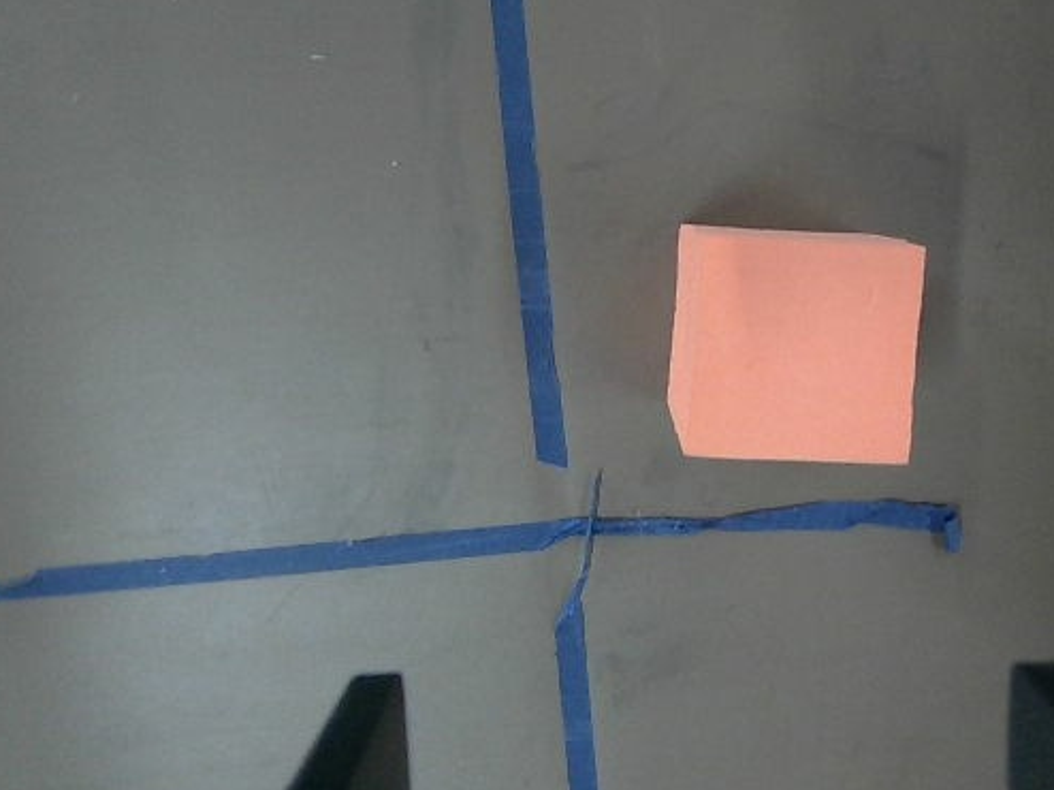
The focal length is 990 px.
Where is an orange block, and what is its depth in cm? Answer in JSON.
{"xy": [796, 321], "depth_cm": 26.3}
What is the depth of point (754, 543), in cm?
33.4
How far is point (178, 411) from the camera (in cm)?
31.8
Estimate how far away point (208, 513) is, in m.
0.324
